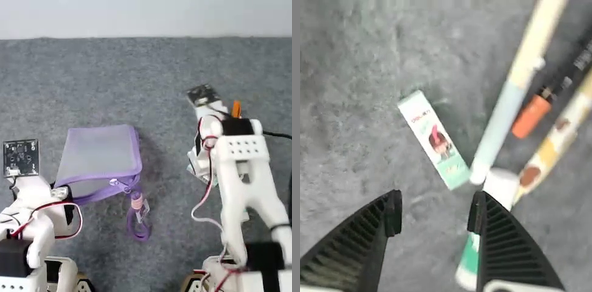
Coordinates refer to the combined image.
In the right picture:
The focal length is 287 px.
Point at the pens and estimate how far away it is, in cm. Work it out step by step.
Location: (524, 70)
Edges: (503, 85), (526, 94)
Span in the image = sqrt((526 - 503)^2 + (94 - 85)^2) = 25 px
True span: about 1.5 cm
Depth = focal length * true span / span in the image = 287 * 1.5 / 25 = 17.2 cm
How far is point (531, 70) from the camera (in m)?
0.171
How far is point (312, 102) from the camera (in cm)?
17.7
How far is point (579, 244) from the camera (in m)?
0.210
